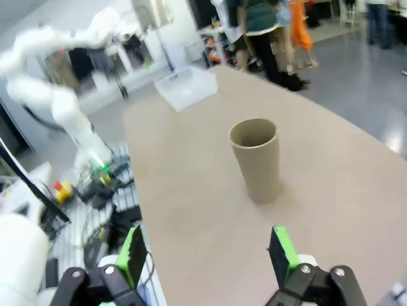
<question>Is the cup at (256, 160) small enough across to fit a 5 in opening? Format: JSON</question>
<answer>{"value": true}</answer>
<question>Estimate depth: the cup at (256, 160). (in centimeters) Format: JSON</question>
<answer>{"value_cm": 37.3}</answer>
